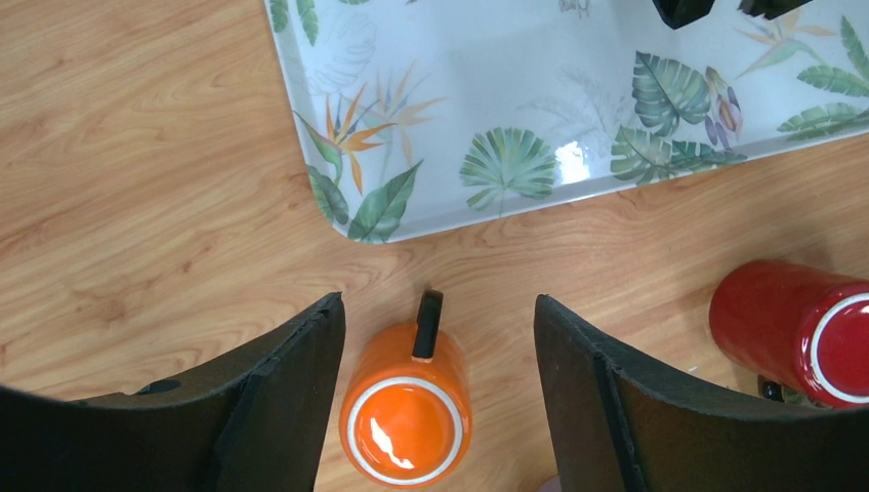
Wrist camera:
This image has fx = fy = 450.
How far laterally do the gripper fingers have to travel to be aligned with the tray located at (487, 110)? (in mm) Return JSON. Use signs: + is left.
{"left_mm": -34}
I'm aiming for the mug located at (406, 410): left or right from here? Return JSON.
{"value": "left"}
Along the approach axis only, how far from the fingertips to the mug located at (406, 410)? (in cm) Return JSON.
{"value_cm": 1.2}
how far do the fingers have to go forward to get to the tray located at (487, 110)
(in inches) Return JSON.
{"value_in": 8.1}
